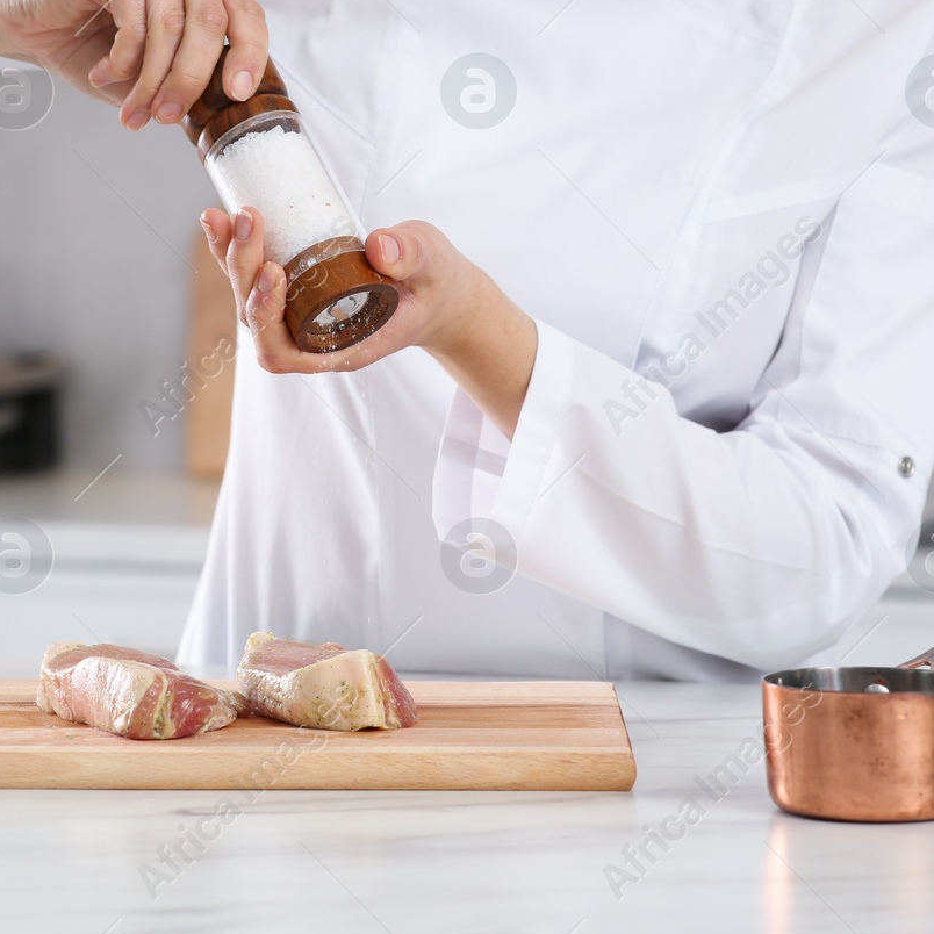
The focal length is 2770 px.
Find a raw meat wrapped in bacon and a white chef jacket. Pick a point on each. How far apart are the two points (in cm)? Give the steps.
Raw meat wrapped in bacon: at (131, 692), depth ~ 133.9 cm
White chef jacket: at (591, 198), depth ~ 163.7 cm
Difference across the image ~ 36.2 cm
Depth difference = 163.7 - 133.9 = 29.8 cm
Total distance = sqrt(difference across the image**2 + depth difference**2) = sqrt(36.2**2 + 29.8**2) = 46.9 cm
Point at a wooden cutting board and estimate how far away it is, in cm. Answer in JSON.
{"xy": [222, 754], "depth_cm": 131.3}
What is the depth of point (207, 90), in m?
1.387
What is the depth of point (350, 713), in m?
1.350
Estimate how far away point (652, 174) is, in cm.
163.5
